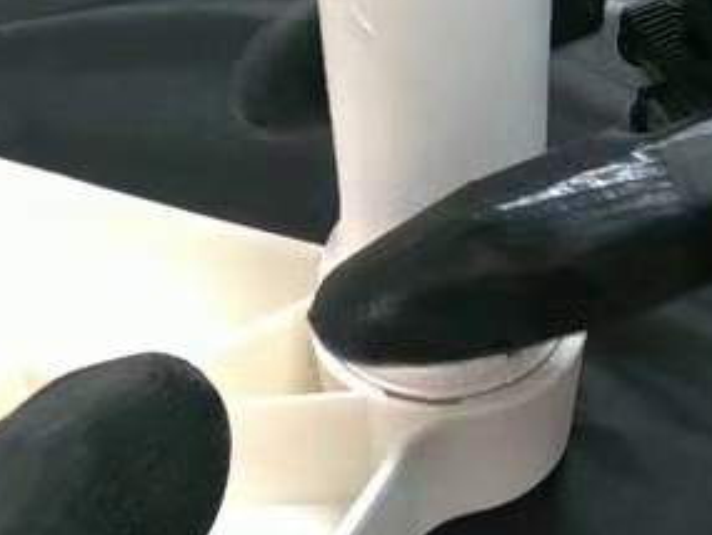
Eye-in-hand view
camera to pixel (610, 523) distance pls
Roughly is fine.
21 cm
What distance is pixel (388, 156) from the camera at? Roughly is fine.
17 cm
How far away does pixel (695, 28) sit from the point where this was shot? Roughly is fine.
17 cm
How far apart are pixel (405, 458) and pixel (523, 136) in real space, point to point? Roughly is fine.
7 cm
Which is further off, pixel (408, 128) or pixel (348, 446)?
pixel (348, 446)
